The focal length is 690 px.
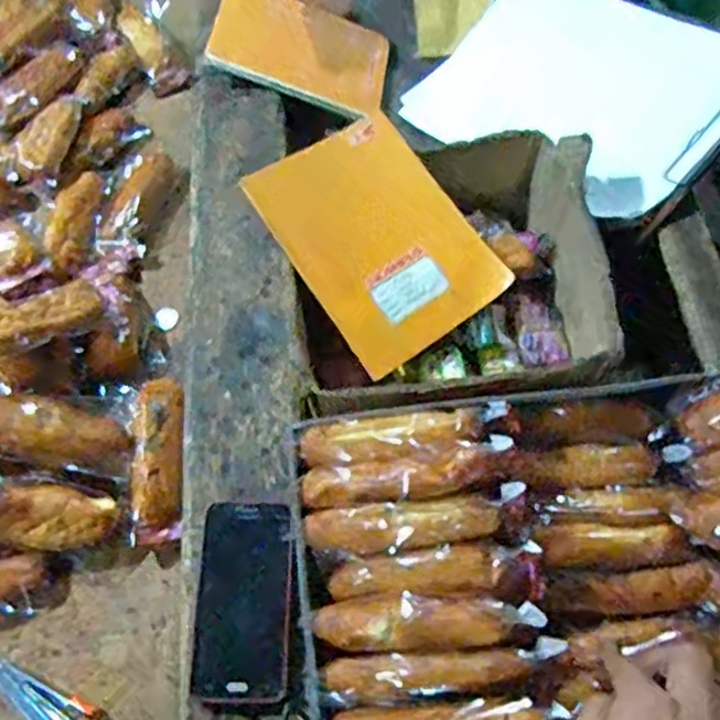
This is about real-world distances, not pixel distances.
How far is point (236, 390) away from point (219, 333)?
0.210 feet

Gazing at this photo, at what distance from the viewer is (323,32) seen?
84.3cm

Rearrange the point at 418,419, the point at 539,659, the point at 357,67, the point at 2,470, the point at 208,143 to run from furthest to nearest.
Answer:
the point at 357,67 > the point at 208,143 > the point at 2,470 > the point at 418,419 > the point at 539,659

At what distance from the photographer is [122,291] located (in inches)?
28.75

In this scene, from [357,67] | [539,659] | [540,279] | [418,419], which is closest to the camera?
[539,659]

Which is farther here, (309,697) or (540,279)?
(540,279)

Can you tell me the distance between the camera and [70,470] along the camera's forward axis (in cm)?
60.9

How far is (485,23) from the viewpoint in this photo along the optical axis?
32.70 inches

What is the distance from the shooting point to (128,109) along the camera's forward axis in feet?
2.803

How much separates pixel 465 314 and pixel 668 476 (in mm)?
218

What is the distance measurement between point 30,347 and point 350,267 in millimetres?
314

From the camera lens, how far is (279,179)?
617 mm

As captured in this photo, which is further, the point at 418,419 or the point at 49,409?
the point at 49,409

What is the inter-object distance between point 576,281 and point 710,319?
0.115 m

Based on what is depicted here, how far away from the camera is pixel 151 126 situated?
0.839 meters

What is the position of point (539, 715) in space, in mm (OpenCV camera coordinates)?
(112, 222, 444)

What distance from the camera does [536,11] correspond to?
83.1cm

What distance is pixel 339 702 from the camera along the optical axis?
0.457 metres

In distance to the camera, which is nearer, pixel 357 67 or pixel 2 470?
pixel 2 470

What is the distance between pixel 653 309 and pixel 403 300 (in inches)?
8.64

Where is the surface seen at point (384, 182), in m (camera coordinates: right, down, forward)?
(0.023, -0.167, 0.649)

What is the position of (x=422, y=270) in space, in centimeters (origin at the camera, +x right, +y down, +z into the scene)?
(5.7, -8.2, 63.4)

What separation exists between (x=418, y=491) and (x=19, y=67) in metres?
0.749
